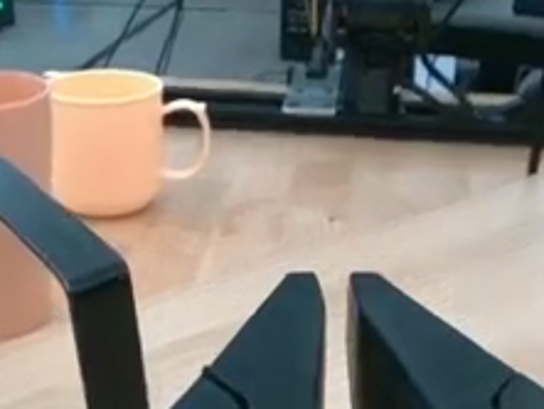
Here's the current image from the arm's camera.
Along the optical axis, the point at [296, 97] lies beyond the point at [532, 210] by thirty-one centimetres.
Between the point at [13, 146] and the point at [436, 200], the greater distance from the camera belongs to the point at [436, 200].
The camera sees the point at [409, 279] at a depth of forty-one centimetres.
From the look of it, the point at [168, 264] is fifty-one centimetres from the camera.
The distance from the camera to the point at [385, 218] is fifty-nine centimetres.
The vector from the point at [385, 218] to the point at [296, 97] has a length of twenty-five centimetres.
A string stretched from the point at [409, 279] to the point at [168, 264] would measure seventeen centimetres.
